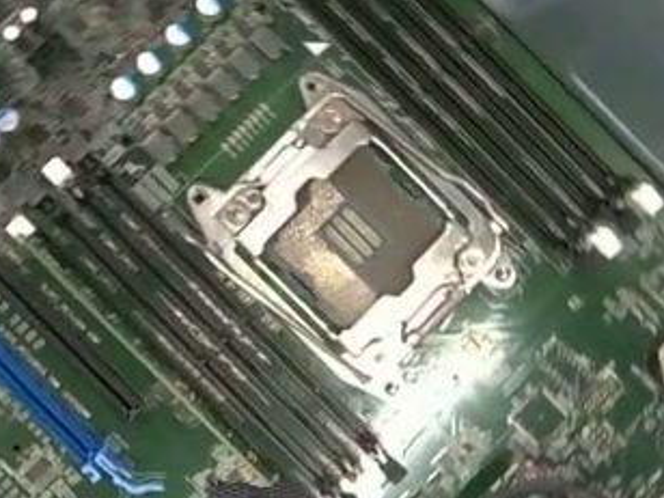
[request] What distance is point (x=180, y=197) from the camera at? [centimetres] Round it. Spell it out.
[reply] twenty-nine centimetres
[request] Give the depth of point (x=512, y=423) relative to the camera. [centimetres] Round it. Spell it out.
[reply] thirty-one centimetres
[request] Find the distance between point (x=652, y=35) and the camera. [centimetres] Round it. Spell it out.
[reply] twenty-five centimetres
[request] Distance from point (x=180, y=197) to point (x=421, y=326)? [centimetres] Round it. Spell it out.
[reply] ten centimetres
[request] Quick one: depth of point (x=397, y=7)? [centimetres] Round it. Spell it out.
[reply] thirty centimetres
